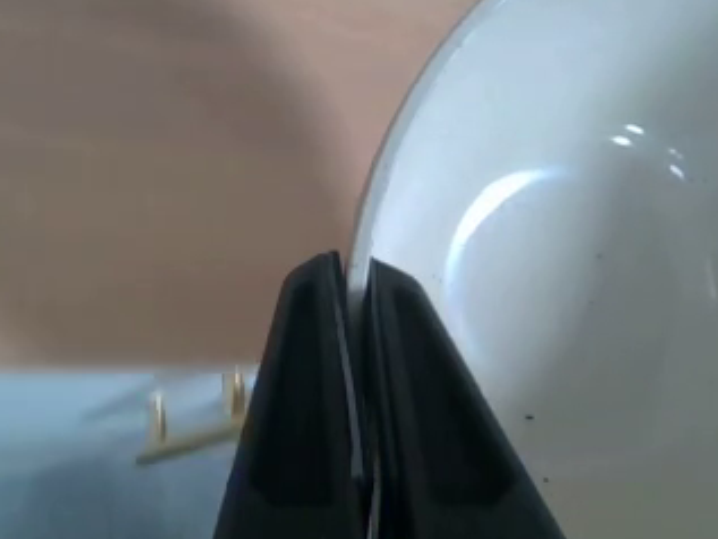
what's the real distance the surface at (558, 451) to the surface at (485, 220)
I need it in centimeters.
approx. 5.6 cm

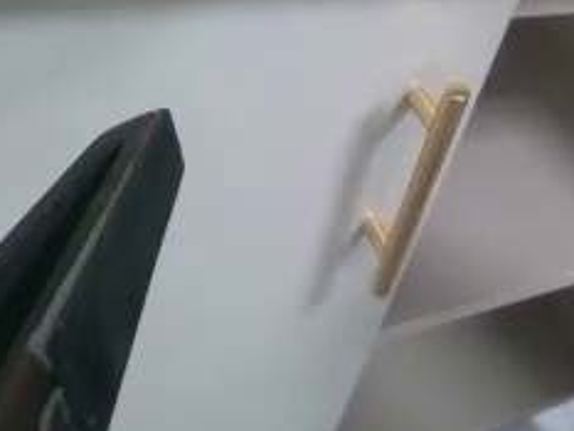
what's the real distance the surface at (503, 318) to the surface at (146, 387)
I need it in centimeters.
approx. 57.7 cm

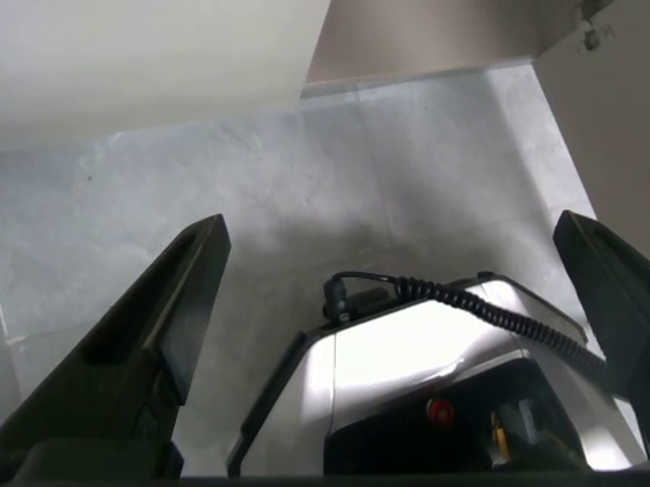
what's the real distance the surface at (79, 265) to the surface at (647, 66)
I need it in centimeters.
approx. 74.3 cm

